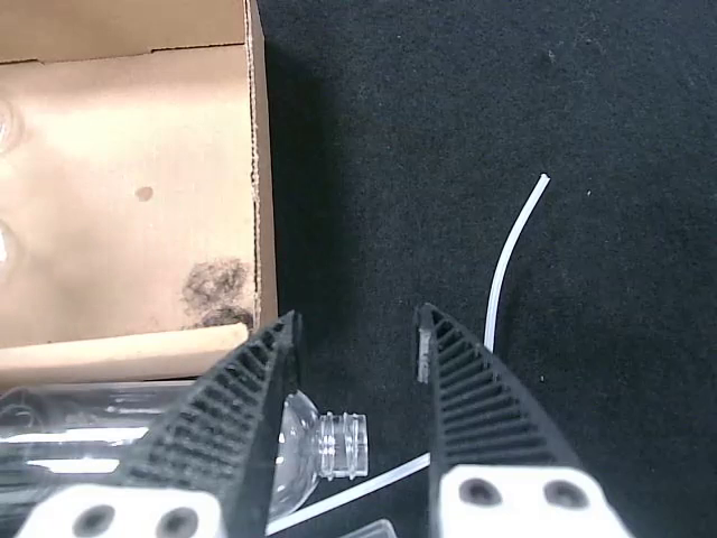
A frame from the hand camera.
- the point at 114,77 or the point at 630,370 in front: The point at 630,370
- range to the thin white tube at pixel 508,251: 197mm
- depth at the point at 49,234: 204mm
